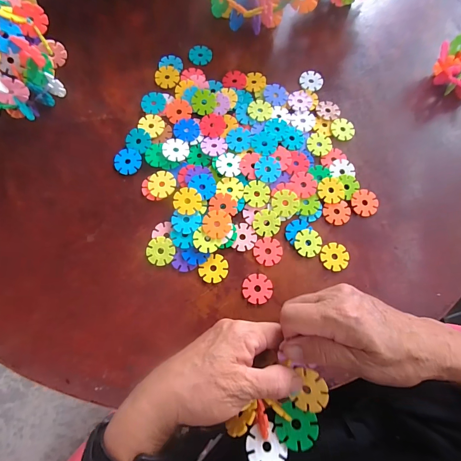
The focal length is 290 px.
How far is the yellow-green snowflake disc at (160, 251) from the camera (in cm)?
32.4
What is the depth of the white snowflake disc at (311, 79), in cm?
40.0
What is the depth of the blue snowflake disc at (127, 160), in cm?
35.1
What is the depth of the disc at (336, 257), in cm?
33.0
